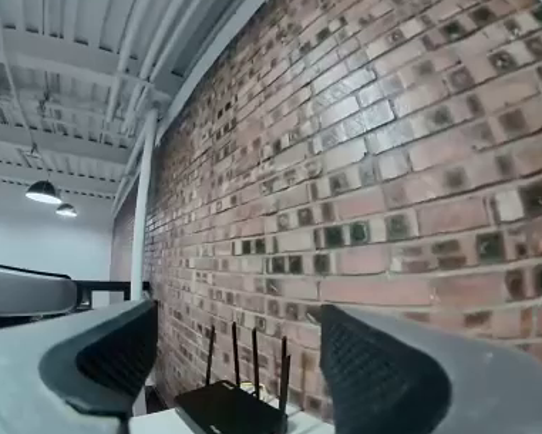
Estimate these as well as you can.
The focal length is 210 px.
Camera-to-surface at (224, 161) range? I need it in mm. Return JSON. -> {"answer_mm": 879}
What distance separates the surface at (138, 111) from the surface at (437, 205)? I need it in mm. Return JSON. -> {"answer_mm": 2271}
Please report the distance between the lens and the surface at (127, 10). I need it in mm. Return JSON. -> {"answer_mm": 977}
camera to the surface at (424, 178) distance pls
I need it in mm. Return JSON. -> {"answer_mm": 356}
